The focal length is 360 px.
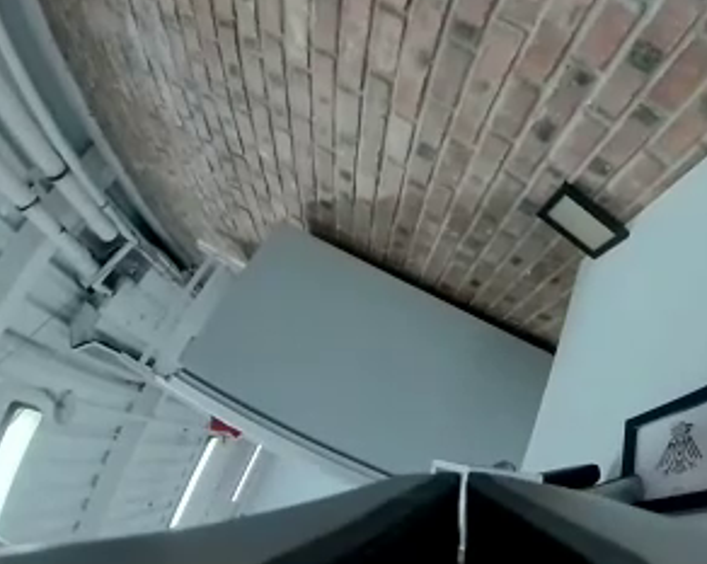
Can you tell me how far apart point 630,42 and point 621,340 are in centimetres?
41.8

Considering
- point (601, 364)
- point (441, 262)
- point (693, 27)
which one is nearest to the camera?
point (693, 27)

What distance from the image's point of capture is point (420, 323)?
1.021 meters

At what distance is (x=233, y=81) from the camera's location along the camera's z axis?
2.761 ft

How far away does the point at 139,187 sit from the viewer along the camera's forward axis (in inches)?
73.81

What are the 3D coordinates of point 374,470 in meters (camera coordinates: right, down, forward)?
(0.032, 0.462, 0.849)

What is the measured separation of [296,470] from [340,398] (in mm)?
4336

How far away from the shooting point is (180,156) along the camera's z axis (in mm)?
1317

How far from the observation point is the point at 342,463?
858 mm

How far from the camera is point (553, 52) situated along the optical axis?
1.363 feet

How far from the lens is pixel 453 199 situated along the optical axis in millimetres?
783

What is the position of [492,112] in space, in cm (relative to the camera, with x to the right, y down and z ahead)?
(21.9, -29.0, 55.5)

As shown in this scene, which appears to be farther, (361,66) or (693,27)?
(361,66)

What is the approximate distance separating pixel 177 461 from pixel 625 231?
17.609 ft

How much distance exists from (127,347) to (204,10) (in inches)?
95.02

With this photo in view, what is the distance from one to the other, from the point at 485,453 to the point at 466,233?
58.1cm

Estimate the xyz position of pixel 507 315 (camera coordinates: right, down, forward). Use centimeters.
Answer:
(47.6, 10.6, 107.3)

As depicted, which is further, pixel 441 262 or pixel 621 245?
pixel 441 262

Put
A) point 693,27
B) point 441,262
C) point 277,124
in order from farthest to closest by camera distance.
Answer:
1. point 441,262
2. point 277,124
3. point 693,27

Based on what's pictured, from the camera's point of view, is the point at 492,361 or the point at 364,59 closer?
the point at 364,59

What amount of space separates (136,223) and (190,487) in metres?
3.916

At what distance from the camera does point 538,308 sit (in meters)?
0.944

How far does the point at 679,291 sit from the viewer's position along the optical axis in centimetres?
33.1
